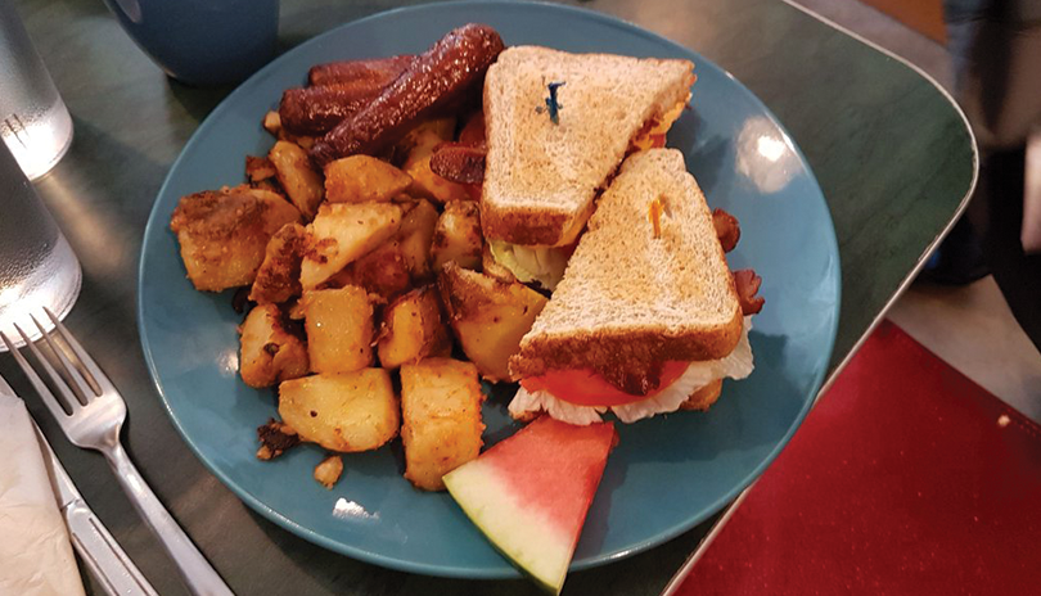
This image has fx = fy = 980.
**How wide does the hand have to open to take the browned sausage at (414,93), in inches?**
Something like 0.8 in.

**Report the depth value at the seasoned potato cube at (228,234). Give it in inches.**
Somewhere near 14.5 in.

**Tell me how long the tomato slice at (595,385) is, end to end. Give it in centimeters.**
5.7 cm or so.

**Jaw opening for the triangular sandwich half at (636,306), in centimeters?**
Probably around 9.7 cm.

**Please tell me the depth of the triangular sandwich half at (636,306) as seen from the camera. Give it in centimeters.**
The depth is 36.1 cm.

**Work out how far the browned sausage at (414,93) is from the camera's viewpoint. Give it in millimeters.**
Roughly 393 mm.

